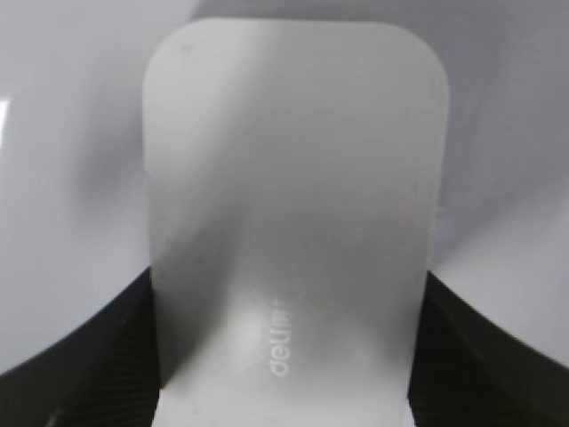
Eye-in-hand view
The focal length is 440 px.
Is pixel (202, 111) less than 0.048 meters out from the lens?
Nope
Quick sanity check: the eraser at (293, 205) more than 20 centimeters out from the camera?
Nope
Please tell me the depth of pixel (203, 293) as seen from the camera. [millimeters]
97 millimeters
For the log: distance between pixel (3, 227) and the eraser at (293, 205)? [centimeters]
9.8 centimeters
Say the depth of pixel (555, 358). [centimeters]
14.3 centimeters
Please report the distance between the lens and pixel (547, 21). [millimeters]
104 millimeters
